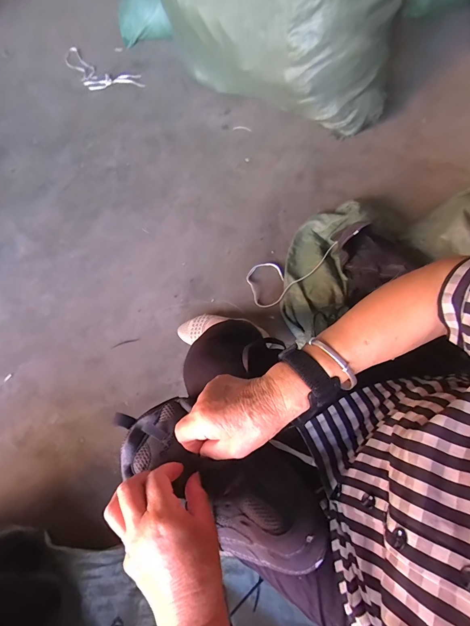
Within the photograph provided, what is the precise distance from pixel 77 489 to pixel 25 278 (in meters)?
0.628

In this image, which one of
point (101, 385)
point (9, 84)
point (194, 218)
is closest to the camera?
point (101, 385)

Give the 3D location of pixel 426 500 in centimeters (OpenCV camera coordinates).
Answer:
(13.4, 13.1, 21.7)

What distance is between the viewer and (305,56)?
0.926m

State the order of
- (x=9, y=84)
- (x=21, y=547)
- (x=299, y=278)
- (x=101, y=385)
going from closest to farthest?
1. (x=21, y=547)
2. (x=101, y=385)
3. (x=299, y=278)
4. (x=9, y=84)

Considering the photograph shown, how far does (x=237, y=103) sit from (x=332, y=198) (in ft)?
1.610

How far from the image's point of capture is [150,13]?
1311 millimetres

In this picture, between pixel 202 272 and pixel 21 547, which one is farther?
pixel 202 272

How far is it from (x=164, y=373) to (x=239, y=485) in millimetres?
540

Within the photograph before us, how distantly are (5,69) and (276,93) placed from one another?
3.928ft

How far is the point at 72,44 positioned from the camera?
4.707 feet

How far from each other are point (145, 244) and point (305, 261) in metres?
0.487

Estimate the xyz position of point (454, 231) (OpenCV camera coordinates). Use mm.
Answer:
(533, -196, 781)

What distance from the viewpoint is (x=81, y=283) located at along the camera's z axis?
95.7 centimetres

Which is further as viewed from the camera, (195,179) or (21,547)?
(195,179)

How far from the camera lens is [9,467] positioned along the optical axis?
776 mm

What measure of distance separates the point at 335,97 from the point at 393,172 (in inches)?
13.08

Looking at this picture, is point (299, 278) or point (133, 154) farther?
point (133, 154)

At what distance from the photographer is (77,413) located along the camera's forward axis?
2.657ft

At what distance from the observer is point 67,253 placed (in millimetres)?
1008

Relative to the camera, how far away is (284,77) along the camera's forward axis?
39.53 inches

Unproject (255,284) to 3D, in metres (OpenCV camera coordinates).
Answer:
(0.060, -0.082, 0.941)

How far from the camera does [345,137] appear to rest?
1169mm
